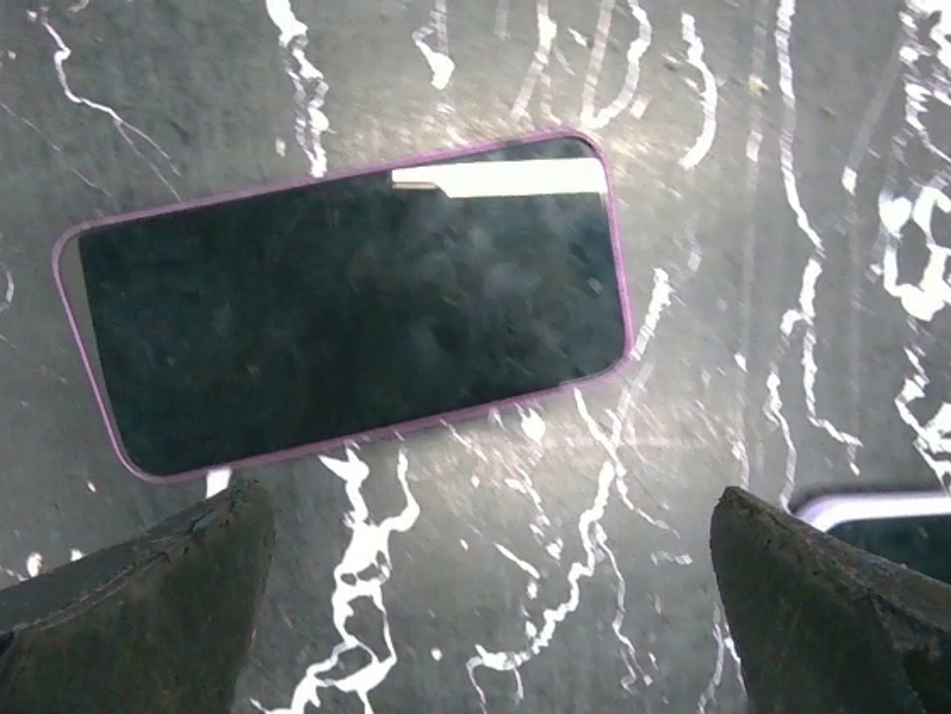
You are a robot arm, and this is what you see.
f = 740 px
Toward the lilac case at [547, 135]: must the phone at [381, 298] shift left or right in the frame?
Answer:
right
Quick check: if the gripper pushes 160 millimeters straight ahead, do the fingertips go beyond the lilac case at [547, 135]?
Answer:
yes
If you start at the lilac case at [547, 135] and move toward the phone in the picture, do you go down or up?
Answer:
down
